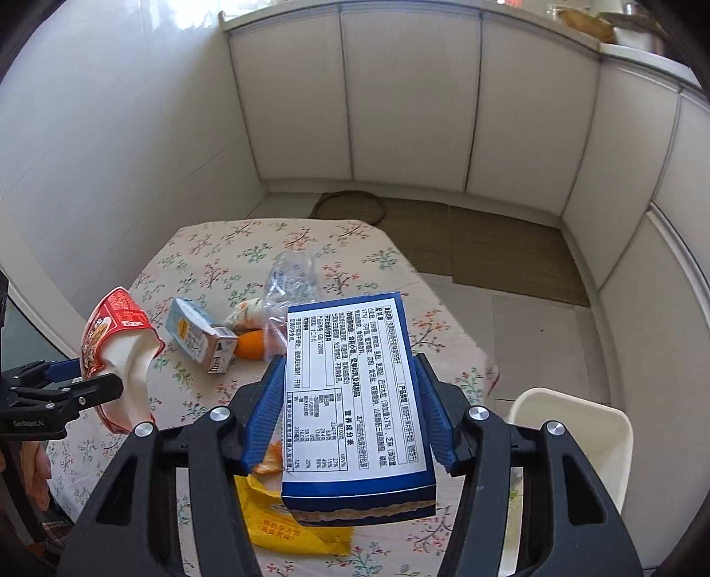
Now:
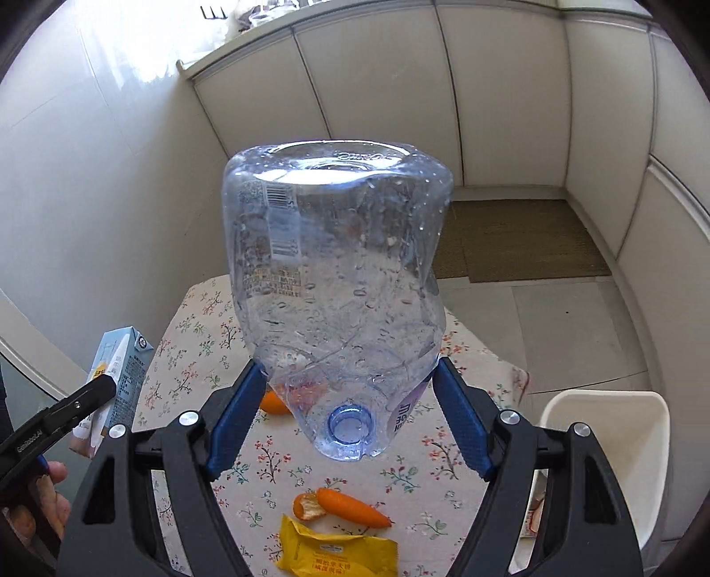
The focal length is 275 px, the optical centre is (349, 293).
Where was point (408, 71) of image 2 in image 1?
[438, 73]
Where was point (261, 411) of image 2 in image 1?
[230, 354]
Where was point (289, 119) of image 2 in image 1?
[313, 91]
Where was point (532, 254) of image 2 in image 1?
[516, 270]
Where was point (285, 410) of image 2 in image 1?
[260, 357]
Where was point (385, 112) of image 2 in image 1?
[406, 106]
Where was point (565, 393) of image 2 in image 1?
[535, 390]
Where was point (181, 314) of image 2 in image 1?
[166, 251]
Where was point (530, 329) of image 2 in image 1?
[502, 337]
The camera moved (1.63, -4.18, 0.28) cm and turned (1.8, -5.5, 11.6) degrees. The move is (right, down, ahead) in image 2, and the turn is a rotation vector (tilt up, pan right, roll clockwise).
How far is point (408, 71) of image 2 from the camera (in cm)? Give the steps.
Same point in image 1: (438, 73)
Lens distortion: too large to triangulate
Depth ~ 56.4 cm
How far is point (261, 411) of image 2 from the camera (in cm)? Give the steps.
Same point in image 1: (230, 354)
Lens distortion: too large to triangulate
Depth ~ 32.4 cm
